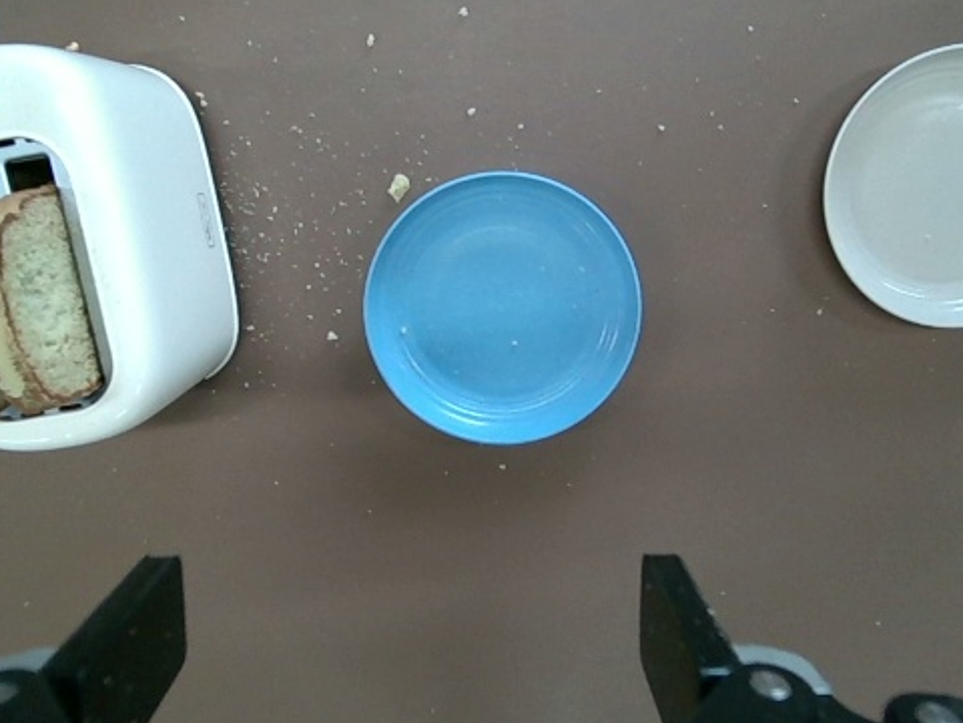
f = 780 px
Counting only the direction the gripper points, the blue plate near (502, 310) is ahead of the jaw tips by 414 millimeters.
The approach-axis offset between the TCP and the white toaster is 291 millimeters.
In this image, the white toaster sits on the gripper's left.
The gripper is lined up with the blue plate once it moves 38 millimeters to the right and 2 millimeters up.
In the eye-in-hand camera, the up/down gap between the gripper's aim and the white toaster is 88 millimeters up.
